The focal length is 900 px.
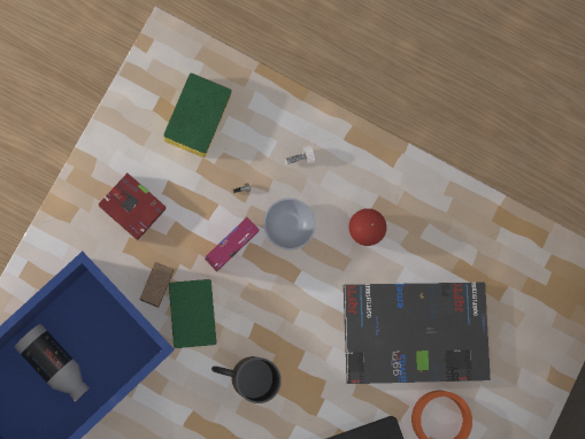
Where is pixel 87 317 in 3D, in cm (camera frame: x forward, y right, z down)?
(141.1, -32.6, 15.7)

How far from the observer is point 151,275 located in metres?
1.386

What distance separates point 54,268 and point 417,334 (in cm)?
59.6

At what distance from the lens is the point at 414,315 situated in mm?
1473

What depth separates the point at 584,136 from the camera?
8.190ft

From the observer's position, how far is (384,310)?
57.75 inches

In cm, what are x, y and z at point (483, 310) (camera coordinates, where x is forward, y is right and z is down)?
(149.0, 31.1, 15.0)

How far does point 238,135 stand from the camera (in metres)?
1.488

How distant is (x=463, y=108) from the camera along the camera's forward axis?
2458 mm

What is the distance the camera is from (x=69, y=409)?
1.388 meters

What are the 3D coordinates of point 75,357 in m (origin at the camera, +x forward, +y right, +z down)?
(1.400, -0.344, 0.219)

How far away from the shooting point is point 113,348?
141.0 cm

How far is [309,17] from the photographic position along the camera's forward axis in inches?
95.68

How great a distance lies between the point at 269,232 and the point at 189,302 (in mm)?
175
